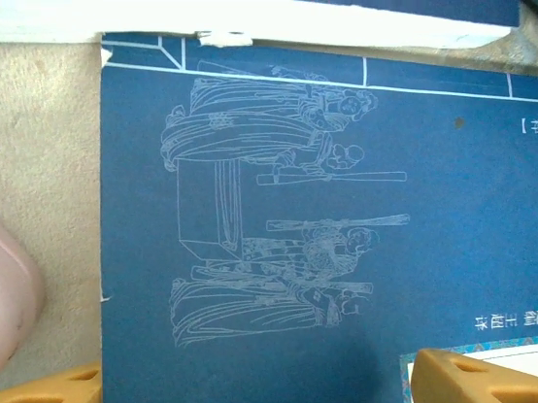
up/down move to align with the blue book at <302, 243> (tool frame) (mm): up by 27
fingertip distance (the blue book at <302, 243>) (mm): 32
